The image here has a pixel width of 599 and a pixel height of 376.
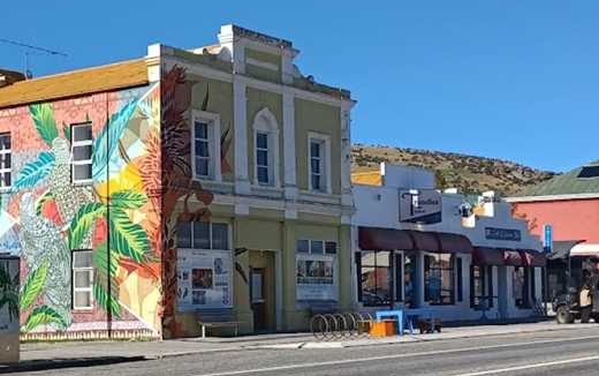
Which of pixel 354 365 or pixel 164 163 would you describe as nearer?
pixel 354 365

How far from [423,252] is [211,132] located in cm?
1271

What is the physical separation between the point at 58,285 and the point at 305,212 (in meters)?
8.77

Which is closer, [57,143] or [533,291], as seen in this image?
[57,143]

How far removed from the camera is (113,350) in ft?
89.1

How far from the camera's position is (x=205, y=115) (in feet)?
112

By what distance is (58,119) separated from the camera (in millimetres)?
34816

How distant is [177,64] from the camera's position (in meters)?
33.0

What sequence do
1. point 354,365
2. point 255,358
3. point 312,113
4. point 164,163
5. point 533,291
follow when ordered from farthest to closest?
point 533,291, point 312,113, point 164,163, point 255,358, point 354,365

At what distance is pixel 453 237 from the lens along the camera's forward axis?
1810 inches

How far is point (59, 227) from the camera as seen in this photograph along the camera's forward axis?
34.4 metres

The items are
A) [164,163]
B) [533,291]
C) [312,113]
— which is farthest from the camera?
[533,291]

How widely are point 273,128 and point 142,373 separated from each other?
17970 millimetres

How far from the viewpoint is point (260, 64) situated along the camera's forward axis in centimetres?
3668

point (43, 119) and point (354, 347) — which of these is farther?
point (43, 119)

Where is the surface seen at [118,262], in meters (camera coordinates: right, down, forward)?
(-5.39, 2.20, 33.01)

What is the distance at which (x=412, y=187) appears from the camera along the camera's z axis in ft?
149

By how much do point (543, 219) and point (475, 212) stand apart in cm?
2390

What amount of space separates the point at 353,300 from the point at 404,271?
415 centimetres

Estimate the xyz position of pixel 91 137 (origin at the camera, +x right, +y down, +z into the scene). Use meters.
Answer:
(-6.39, -1.54, 34.27)

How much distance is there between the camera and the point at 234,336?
33372mm

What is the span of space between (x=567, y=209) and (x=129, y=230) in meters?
43.1

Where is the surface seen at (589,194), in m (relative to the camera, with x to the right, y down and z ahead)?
(17.65, 0.40, 68.92)
